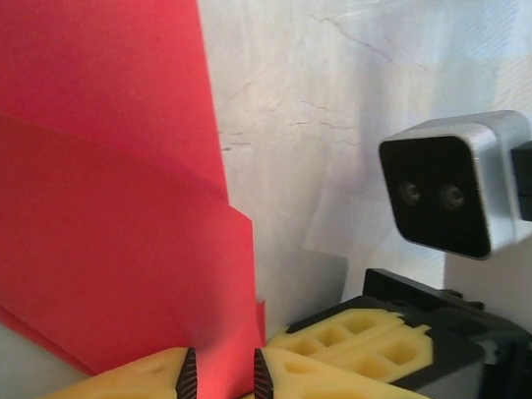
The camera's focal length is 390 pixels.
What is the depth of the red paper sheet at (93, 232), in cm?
7.8
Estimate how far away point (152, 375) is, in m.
0.074
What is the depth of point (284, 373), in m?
0.074
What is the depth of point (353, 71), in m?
0.140
